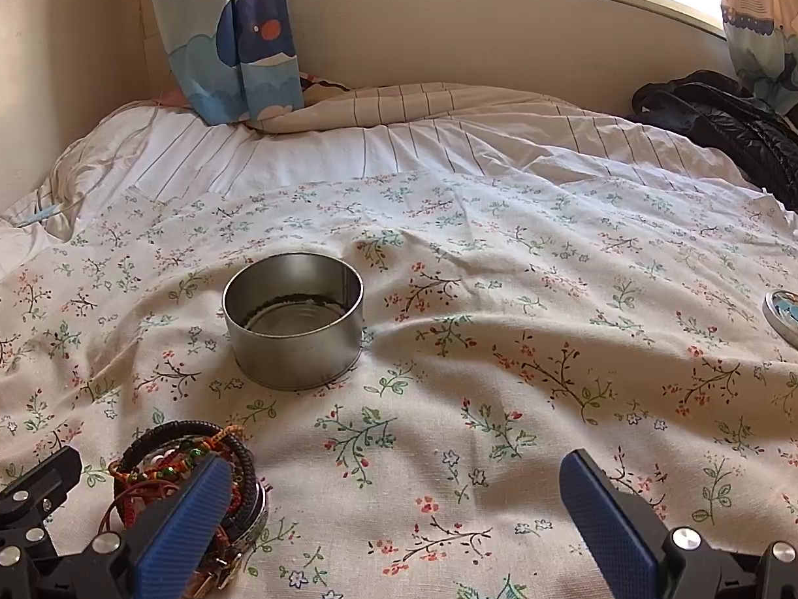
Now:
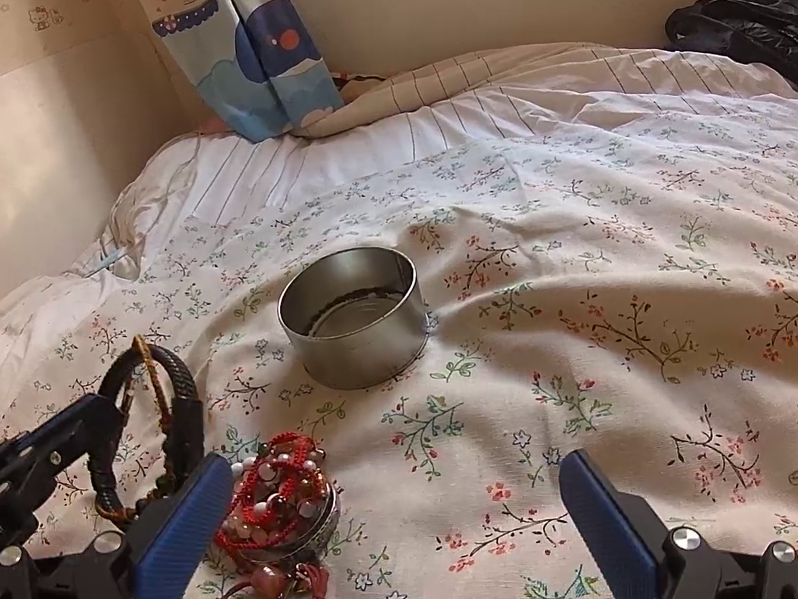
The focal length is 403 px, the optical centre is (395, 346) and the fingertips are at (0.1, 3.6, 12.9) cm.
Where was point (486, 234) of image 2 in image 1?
[432, 263]
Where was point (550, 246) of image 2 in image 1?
[491, 285]
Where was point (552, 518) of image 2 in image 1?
[476, 532]
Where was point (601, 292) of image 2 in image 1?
[536, 335]
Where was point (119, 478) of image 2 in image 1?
[33, 448]
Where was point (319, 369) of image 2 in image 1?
[252, 365]
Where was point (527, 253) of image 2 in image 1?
[469, 288]
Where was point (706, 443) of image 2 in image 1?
[619, 479]
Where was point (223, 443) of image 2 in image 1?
[148, 426]
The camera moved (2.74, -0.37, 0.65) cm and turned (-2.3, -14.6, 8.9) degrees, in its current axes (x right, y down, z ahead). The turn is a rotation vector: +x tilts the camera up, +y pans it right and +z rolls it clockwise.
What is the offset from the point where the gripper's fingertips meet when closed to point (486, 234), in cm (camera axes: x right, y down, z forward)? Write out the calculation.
In image 1: (432, 263)
Lens distortion: too large to triangulate
Depth by eye ≈ 28.9 cm
Right of the camera ≈ 6.8 cm
Down from the camera ≈ -8.4 cm
Offset = (right, down, depth) − fingertips = (6.8, -8.4, 28.9) − (0.1, 3.6, 12.9) = (6.7, -12.0, 16.0) cm
Between the fingers? no
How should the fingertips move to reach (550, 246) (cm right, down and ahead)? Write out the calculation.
In image 1: (491, 285)
Lens distortion: too large to triangulate
Depth by eye ≈ 26.5 cm
Right of the camera ≈ 11.0 cm
Down from the camera ≈ -7.1 cm
Offset = (right, down, depth) − fingertips = (11.0, -7.1, 26.5) − (0.1, 3.6, 12.9) = (10.9, -10.7, 13.6) cm
Between the fingers? no
